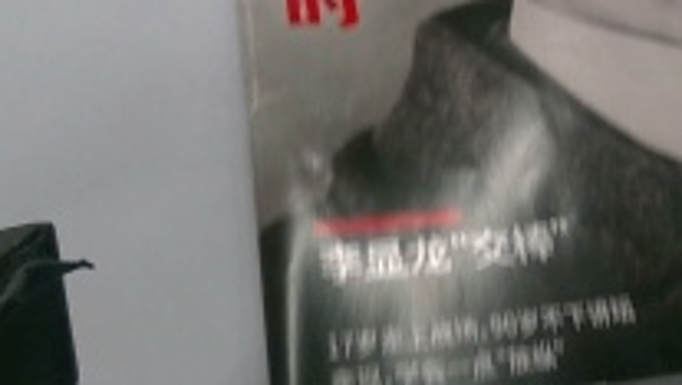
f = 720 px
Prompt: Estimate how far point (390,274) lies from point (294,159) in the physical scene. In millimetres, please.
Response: ~33 millimetres

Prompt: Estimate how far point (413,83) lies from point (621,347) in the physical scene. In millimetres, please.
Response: ~72 millimetres

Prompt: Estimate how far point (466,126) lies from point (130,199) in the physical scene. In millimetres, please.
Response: ~74 millimetres

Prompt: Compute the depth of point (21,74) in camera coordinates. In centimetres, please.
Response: 17.2 centimetres, roughly.

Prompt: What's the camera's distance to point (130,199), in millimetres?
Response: About 155 millimetres.

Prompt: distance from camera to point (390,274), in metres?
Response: Around 0.142 metres.

